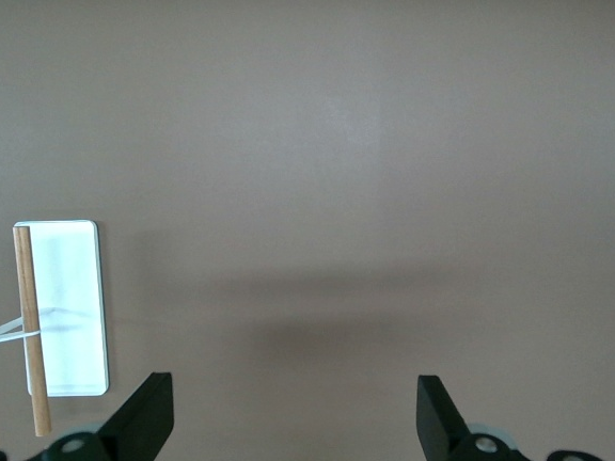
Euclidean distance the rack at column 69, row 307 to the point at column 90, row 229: 112 mm
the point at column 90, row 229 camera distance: 559 mm
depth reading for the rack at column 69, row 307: 573 mm
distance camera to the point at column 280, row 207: 549 mm
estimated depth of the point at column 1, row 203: 565 mm
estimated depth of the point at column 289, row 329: 564 mm
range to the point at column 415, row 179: 537 mm
